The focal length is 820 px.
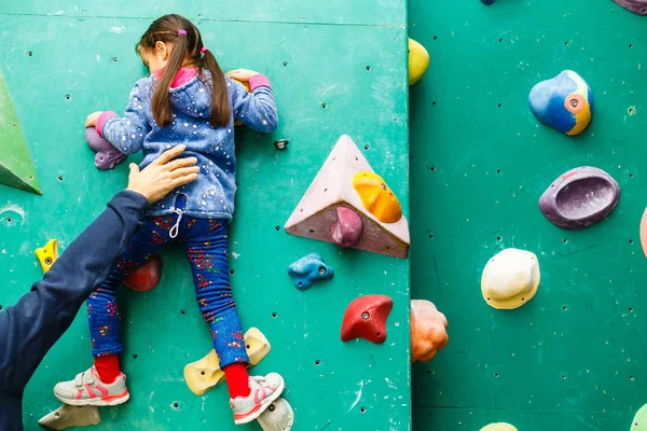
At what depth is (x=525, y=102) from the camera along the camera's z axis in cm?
312

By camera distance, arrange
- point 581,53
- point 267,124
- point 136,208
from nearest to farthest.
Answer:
point 136,208 → point 267,124 → point 581,53

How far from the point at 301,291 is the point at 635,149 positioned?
4.68 ft

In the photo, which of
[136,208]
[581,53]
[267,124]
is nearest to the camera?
[136,208]

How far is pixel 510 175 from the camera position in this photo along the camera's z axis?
3.10 m

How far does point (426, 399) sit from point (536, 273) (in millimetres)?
618

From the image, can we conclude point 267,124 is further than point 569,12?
No

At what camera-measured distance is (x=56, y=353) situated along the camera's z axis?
260 cm

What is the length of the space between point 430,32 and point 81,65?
1317 mm

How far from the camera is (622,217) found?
308 cm

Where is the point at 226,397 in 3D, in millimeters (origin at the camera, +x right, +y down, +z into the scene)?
(-305, 574, 2586)

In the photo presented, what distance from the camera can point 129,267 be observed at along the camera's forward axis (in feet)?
8.32

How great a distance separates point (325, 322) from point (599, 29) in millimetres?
1580

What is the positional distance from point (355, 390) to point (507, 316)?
757 mm

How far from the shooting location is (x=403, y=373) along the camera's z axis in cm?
260

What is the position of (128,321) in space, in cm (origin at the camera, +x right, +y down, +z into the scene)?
(-62, 34, 262)

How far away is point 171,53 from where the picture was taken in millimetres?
2461

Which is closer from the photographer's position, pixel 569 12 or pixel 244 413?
pixel 244 413

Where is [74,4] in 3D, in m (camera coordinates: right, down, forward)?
(-0.86, -0.73, 2.83)

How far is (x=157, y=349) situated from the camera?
2607 mm

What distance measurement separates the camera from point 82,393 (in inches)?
98.2

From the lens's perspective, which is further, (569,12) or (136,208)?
(569,12)

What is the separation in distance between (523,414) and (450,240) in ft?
2.27
